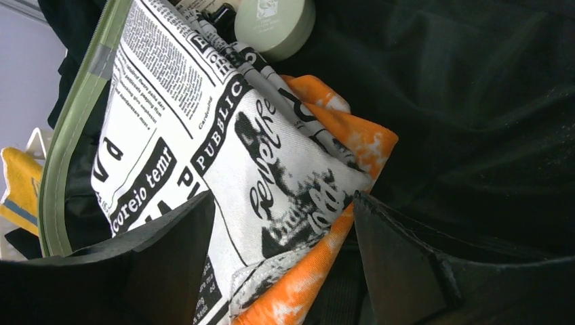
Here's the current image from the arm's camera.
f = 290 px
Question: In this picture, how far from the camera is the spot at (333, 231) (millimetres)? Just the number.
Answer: 184

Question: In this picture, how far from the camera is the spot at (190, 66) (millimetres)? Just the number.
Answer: 224

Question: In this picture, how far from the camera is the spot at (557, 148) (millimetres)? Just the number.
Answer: 144

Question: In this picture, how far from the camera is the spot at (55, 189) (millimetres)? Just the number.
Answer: 329

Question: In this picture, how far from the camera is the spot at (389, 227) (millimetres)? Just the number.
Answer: 95

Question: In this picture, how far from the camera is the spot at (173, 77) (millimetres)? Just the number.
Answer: 241

